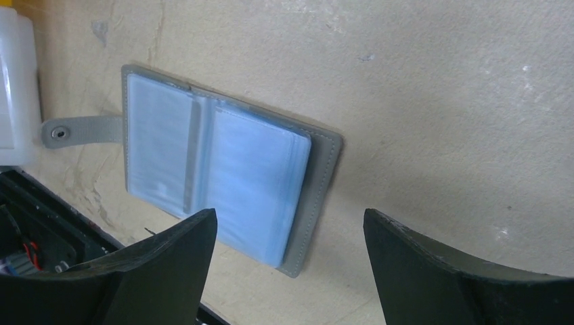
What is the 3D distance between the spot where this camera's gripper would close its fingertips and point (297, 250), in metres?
0.06

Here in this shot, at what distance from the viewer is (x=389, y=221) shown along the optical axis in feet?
0.40

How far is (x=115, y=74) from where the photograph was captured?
0.21 metres

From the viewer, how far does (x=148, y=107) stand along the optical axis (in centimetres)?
19.8

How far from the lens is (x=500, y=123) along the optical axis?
134 mm

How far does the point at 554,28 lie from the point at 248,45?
0.464ft

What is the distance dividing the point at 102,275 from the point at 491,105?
158 millimetres

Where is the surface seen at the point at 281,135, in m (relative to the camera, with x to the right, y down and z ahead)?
(-0.006, -0.018, 0.166)

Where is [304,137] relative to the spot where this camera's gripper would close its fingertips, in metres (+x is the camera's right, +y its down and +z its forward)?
(0.009, -0.042, 0.014)

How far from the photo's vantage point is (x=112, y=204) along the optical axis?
265 mm

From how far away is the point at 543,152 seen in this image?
13.1 cm

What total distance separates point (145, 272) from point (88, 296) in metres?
0.02

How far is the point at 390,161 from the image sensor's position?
0.519 ft

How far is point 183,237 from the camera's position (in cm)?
10.2

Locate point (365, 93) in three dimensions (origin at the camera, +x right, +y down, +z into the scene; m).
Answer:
(0.038, -0.038, 0.152)

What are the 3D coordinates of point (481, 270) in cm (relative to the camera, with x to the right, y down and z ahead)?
(4.6, 2.5, 7.1)

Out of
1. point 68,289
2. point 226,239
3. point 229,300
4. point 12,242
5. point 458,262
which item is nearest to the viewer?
point 68,289

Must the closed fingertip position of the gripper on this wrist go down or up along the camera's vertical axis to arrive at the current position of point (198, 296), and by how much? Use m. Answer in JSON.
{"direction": "down", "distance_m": 0.027}

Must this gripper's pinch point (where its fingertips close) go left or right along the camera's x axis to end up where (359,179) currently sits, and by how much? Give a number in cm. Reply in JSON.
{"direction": "right", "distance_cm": 4.0}

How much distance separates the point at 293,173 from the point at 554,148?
12.4 cm

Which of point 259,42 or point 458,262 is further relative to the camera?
point 259,42

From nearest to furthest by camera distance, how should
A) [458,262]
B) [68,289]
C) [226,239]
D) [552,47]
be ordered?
1. [68,289]
2. [458,262]
3. [552,47]
4. [226,239]

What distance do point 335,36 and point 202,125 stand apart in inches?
3.78

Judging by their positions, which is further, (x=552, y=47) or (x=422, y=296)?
(x=552, y=47)

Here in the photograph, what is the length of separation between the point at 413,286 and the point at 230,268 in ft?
0.57

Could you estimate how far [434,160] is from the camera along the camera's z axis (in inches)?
5.89

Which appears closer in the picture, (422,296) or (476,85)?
(422,296)
